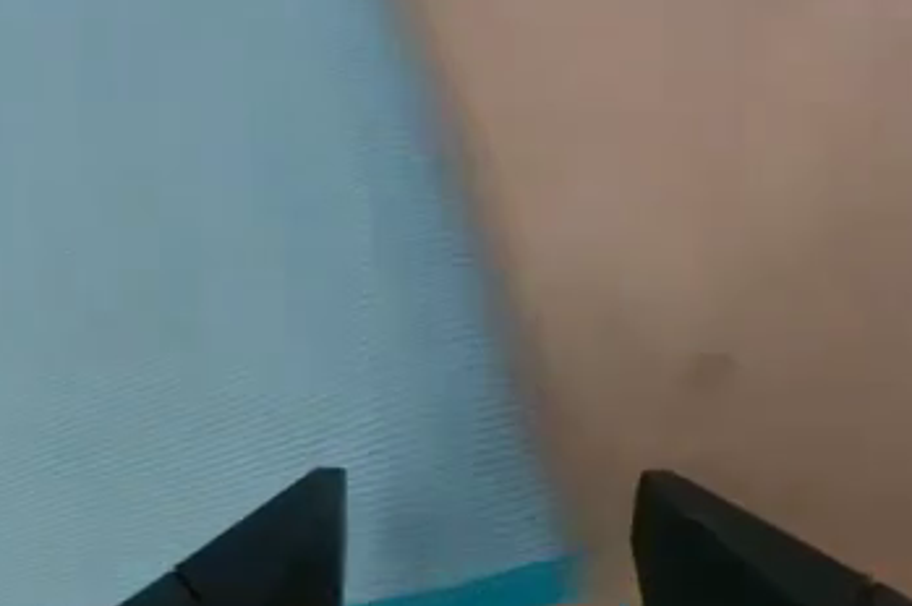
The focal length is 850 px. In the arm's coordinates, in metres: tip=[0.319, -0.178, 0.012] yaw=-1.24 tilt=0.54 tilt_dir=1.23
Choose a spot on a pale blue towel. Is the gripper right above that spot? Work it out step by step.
Pale blue towel: at (77, 233)
Where the gripper would land: (522, 504)
Offset right in the image ≈ -0.086 m
Offset up in the image ≈ 0.043 m
Image right, in the arm's axes = (cos(yaw), sin(yaw)) = (cos(-1.24), sin(-1.24)) = (0.325, -0.946)
Image up, in the arm's axes = (-sin(yaw), cos(yaw)) = (0.946, 0.325)
Move = offset right × image right + offset up × image up = -0.086 × (0.325, -0.946) + 0.043 × (0.946, 0.325) = (0.013, 0.095) m
New position = tip + move = (0.319, -0.178) + (0.013, 0.095) = (0.332, -0.083) m
Distance to move = √(0.013² + 0.095²) = 0.096 m
Lined up (within 0.02 m)? 0.096 ≥ 0.02, so no
